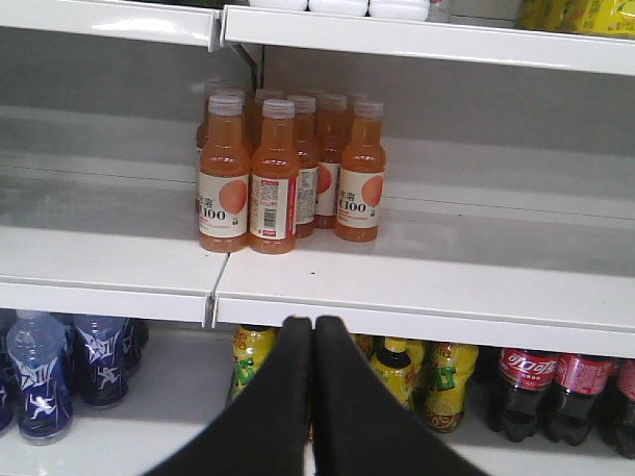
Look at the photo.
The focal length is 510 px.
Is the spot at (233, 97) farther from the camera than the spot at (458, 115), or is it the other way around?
the spot at (458, 115)
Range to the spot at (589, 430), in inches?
~32.5 in
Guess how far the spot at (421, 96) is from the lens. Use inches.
~32.6 in
